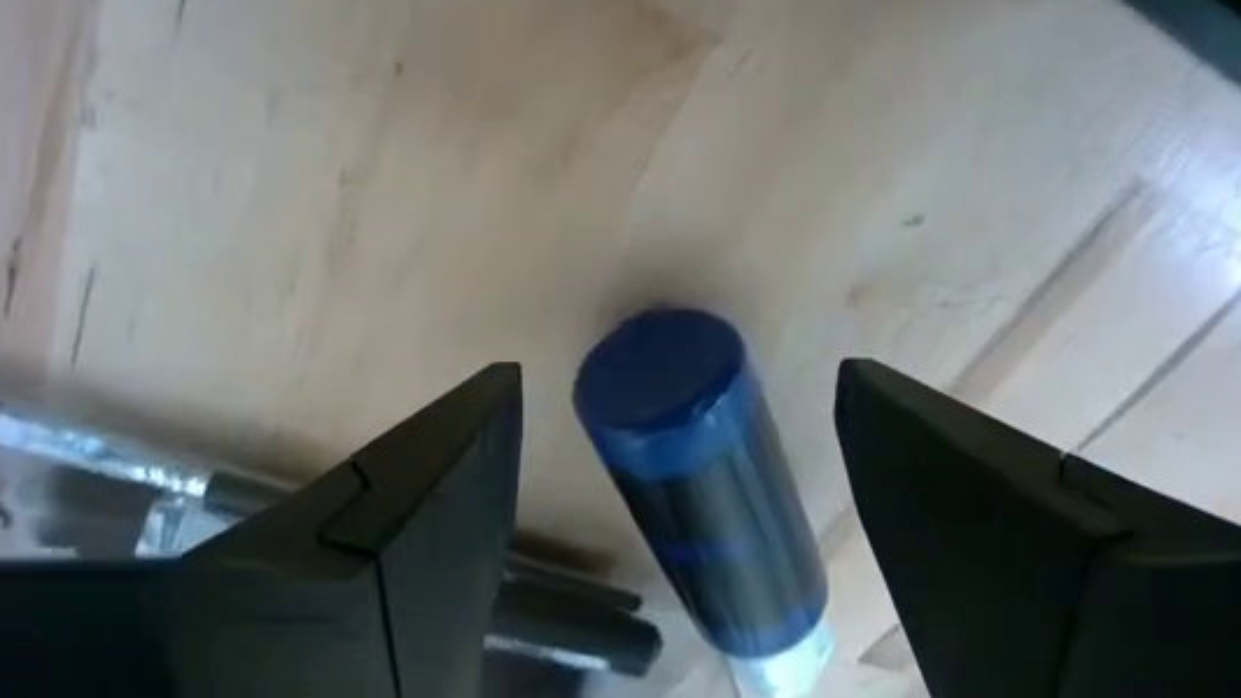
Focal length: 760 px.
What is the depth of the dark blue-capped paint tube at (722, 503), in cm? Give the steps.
Real span ≈ 3.0 cm
Edge pixels: (648, 541), (790, 470)
Span in the image = √((790 - 648)² + (541 - 470)²) = 159 px
Depth = focal length · real span / span in the image = 760 · 3.0 / 159 = 14.3 cm
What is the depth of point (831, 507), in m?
0.190
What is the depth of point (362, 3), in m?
0.119
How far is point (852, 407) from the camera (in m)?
0.112
